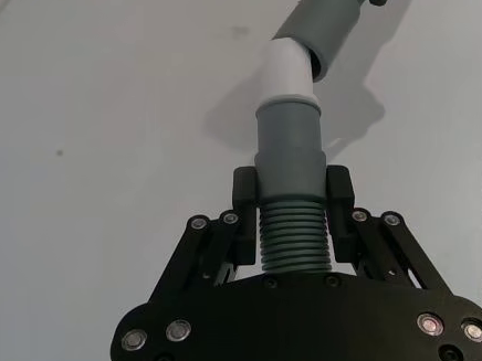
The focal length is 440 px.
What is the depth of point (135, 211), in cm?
32.0
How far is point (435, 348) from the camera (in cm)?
10.2
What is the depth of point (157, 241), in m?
0.30
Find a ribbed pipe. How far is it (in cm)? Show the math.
Pixel: (293, 227)
Edges: (260, 238), (325, 235)
Span in pixels = √((325 − 260)² + (238 − 235)²) = 65 px
Physical span ≈ 2.4 cm
Distance from the camera = focal length × physical span / span in pixels = 440 × 2.4 / 65 = 16.2 cm
